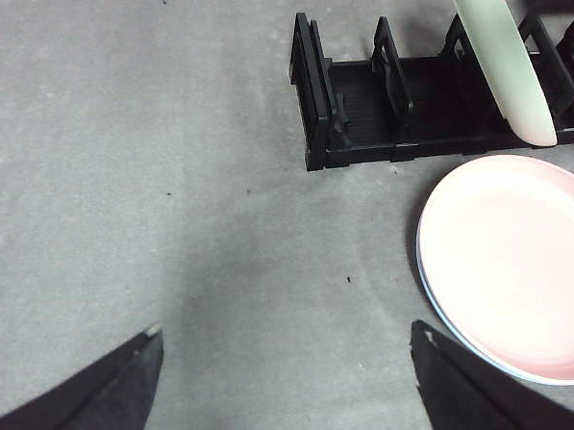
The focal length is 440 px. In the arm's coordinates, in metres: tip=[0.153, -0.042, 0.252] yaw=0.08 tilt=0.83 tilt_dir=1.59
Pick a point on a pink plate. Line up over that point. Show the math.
Pink plate: at (511, 261)
Going straight down, the gripper lands at: (270, 411)
Error right in the image: about 0.214 m
Error up in the image: about 0.124 m
Image right, in the arm's axes = (cos(yaw), sin(yaw)) = (cos(0.08), sin(0.08)) = (0.997, 0.080)
Image up, in the arm's axes = (-sin(yaw), cos(yaw)) = (-0.080, 0.997)
Move = error right * image right + error up * image up = 0.214 * (0.997, 0.080) + 0.124 * (-0.080, 0.997) = (0.203, 0.141) m
New position = tip + move = (0.153, -0.042) + (0.203, 0.141) = (0.356, 0.099) m
Length of the move = sqrt(0.203^2 + 0.141^2) = 0.247 m
Lined up before moving (within 0.02 m)? 0.247 >= 0.02, so no
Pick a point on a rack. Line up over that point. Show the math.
Rack: at (358, 107)
Going straight down, the gripper lands at: (270, 411)
Error right in the image: about 0.084 m
Error up in the image: about 0.285 m
Image right, in the arm's axes = (cos(yaw), sin(yaw)) = (cos(0.08), sin(0.08)) = (0.997, 0.080)
Image up, in the arm's axes = (-sin(yaw), cos(yaw)) = (-0.080, 0.997)
Move = error right * image right + error up * image up = 0.084 * (0.997, 0.080) + 0.285 * (-0.080, 0.997) = (0.061, 0.291) m
New position = tip + move = (0.153, -0.042) + (0.061, 0.291) = (0.214, 0.249) m
Length of the move = sqrt(0.061^2 + 0.291^2) = 0.297 m
Lined up before moving (within 0.02 m)? 0.297 >= 0.02, so no
